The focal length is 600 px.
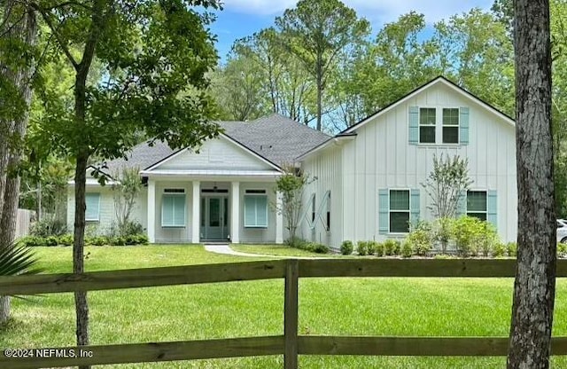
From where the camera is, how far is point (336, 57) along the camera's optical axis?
41188mm

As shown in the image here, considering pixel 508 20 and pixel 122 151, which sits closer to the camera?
pixel 122 151

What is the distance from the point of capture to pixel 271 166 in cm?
2550

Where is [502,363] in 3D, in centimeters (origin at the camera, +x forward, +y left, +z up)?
(578, -211, -172)

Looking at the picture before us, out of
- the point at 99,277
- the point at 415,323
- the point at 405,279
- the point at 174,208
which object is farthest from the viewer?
the point at 174,208

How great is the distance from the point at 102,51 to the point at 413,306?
6.52 metres

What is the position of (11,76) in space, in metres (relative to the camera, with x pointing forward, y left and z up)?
(7.36, 3.33, 1.32)

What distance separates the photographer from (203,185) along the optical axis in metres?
26.4

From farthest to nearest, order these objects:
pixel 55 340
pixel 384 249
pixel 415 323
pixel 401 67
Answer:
pixel 401 67, pixel 384 249, pixel 415 323, pixel 55 340

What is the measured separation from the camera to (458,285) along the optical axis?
42.9 ft

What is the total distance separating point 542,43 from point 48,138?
3.41 meters

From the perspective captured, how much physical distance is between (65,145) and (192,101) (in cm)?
122

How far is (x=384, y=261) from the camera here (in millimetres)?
4004

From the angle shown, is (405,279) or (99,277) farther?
(405,279)

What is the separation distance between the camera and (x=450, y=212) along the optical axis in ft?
64.3

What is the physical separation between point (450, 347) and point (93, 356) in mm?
2337

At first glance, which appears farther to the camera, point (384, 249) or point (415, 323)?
point (384, 249)

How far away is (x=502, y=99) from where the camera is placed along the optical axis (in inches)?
1465

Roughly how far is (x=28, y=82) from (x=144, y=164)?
22085 millimetres

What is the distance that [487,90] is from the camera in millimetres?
38125

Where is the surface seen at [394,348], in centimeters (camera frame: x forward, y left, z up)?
(393, -73, -107)

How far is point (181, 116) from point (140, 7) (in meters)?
1.04

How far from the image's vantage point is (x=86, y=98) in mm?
4828
